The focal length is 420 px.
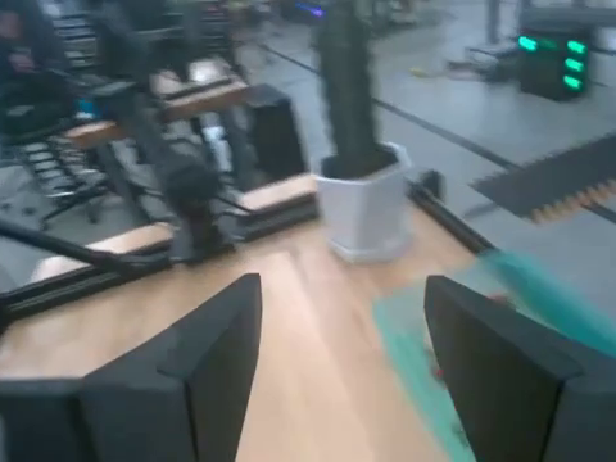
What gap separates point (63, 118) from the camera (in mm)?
1941

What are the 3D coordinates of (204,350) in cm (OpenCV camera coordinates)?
(-1.7, 1.9, 6.7)

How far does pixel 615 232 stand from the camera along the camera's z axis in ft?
5.84

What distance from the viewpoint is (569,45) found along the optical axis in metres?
2.73

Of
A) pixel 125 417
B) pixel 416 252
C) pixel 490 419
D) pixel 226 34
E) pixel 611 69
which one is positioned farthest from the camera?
pixel 611 69

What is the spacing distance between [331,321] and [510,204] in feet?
6.15

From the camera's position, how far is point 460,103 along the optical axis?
10.936 ft

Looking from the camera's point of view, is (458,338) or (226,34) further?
(226,34)

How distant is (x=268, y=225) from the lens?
740 mm

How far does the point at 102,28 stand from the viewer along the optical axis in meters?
0.44

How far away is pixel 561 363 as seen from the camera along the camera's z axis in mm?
61

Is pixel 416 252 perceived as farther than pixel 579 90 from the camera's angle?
No

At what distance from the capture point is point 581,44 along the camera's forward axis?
8.936 feet

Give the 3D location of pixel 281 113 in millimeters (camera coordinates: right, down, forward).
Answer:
(-152, -678, 2405)

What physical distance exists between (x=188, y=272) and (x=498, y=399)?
2.198ft

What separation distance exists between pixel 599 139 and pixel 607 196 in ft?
2.06

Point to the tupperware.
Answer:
(542, 315)

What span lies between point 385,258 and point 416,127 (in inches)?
110.96
